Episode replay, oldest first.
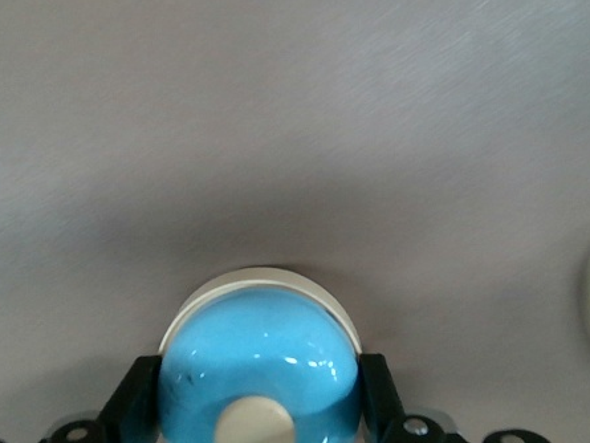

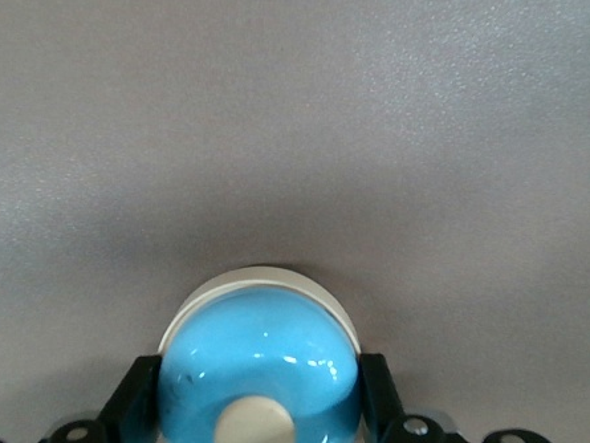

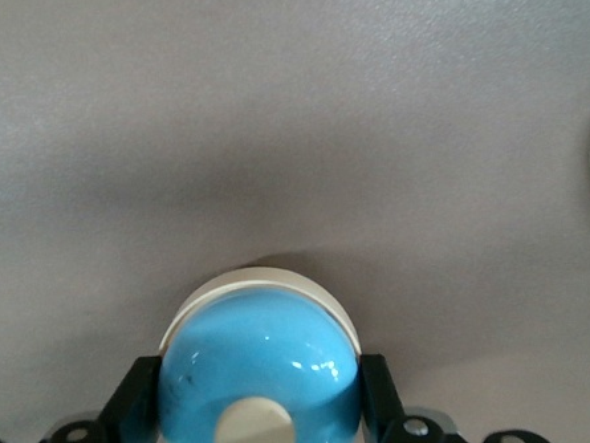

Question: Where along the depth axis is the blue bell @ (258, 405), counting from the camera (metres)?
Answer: 0.123 m.

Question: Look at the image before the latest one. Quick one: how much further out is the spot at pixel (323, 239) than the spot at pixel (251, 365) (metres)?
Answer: Around 0.036 m, I think.

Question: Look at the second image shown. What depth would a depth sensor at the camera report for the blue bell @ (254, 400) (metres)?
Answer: Looks like 0.122 m.

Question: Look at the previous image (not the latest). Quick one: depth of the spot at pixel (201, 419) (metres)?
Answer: 0.127 m from the camera.

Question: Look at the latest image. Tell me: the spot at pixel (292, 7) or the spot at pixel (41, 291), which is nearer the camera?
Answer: The spot at pixel (292, 7) is closest.

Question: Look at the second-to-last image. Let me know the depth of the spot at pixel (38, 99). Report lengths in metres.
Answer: 0.163 m.

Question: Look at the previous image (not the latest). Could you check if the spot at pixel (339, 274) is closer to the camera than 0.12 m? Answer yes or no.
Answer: No.

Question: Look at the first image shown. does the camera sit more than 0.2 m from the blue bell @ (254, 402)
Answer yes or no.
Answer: No.

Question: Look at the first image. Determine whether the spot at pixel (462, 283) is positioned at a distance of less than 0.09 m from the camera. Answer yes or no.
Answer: No.

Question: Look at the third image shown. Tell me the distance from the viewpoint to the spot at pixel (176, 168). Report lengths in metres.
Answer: It's roughly 0.166 m from the lens.

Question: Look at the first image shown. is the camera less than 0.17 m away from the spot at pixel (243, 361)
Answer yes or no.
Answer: Yes.

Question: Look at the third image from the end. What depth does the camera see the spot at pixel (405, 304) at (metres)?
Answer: Close to 0.163 m.

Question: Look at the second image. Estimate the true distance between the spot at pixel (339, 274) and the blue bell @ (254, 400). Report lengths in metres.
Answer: Best guess: 0.053 m.

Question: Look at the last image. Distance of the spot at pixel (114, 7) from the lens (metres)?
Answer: Roughly 0.154 m.

